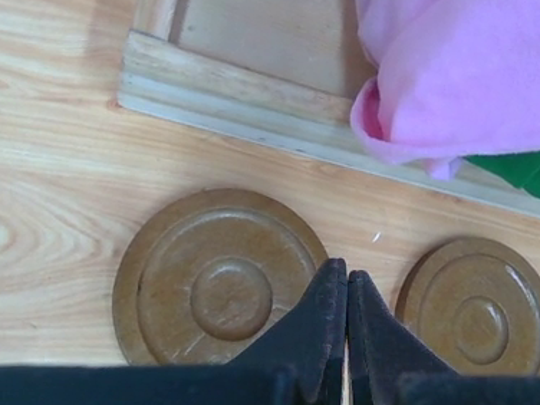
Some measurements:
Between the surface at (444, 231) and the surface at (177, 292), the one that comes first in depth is the surface at (177, 292).
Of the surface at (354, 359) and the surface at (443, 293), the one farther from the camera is the surface at (443, 293).
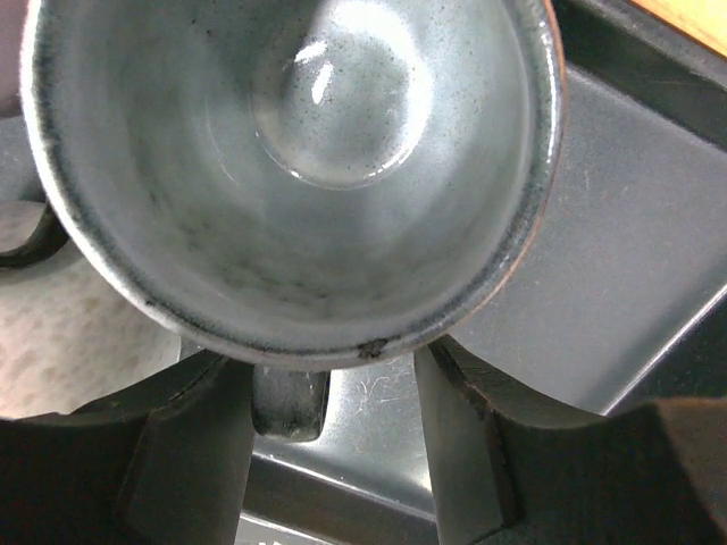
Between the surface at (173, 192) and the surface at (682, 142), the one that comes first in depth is the surface at (173, 192).
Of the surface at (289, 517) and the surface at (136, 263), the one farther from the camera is the surface at (289, 517).
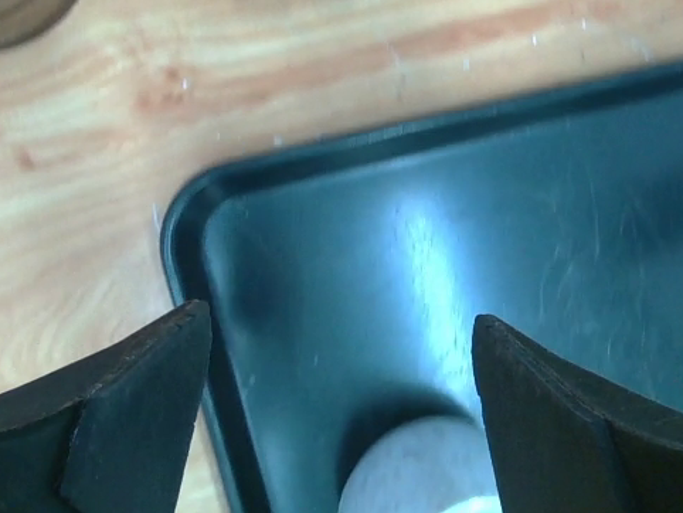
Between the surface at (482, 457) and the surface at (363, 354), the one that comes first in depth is the surface at (482, 457).
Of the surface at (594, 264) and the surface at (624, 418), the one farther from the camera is the surface at (594, 264).
